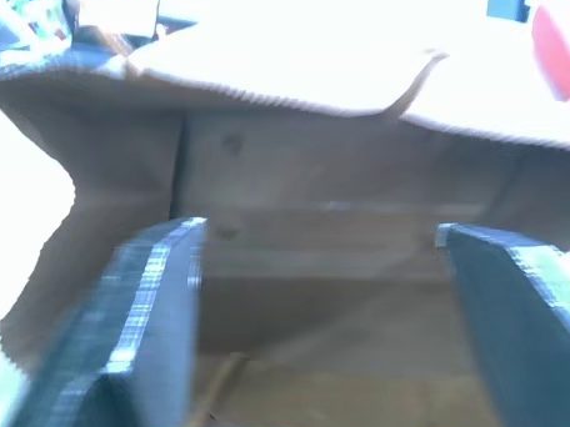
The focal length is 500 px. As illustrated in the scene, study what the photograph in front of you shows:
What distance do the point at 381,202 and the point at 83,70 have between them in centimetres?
10.2

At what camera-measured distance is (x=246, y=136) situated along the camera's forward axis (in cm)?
15.8

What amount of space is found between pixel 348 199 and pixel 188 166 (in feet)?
0.182

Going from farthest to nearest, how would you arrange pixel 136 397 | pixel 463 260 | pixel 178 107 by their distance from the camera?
pixel 178 107, pixel 463 260, pixel 136 397

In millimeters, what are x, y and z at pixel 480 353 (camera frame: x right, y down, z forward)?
(34, 24, 87)

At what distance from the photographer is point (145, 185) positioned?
0.156 meters

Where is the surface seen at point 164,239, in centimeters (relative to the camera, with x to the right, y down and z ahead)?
(-2.0, 0.4, 8.3)

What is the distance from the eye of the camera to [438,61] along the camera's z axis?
0.150 metres

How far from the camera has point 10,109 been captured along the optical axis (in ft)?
0.434

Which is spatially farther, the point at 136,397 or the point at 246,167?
the point at 246,167

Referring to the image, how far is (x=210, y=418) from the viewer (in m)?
0.197

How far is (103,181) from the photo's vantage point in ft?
0.493

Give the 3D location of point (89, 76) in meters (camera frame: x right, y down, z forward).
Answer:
(-0.052, -0.037, 0.129)

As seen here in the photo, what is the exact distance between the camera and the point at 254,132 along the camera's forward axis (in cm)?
15.7

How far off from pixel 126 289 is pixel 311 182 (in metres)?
0.105

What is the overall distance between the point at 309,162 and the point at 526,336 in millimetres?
99

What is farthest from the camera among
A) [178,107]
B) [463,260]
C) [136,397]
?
[178,107]

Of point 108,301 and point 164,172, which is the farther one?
point 164,172

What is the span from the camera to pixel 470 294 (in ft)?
0.302

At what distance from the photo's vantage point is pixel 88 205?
15.0 cm

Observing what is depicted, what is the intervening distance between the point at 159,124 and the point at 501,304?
0.357 feet

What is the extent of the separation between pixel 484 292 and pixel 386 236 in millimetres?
92
